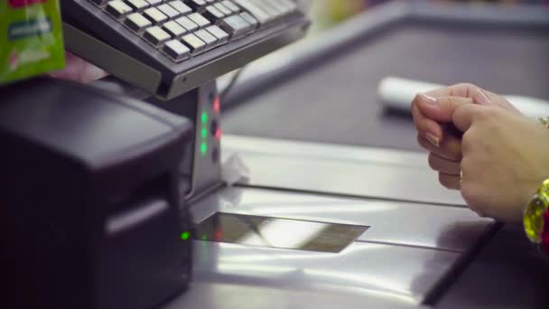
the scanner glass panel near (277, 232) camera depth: 109cm.
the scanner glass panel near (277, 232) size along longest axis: 14cm.
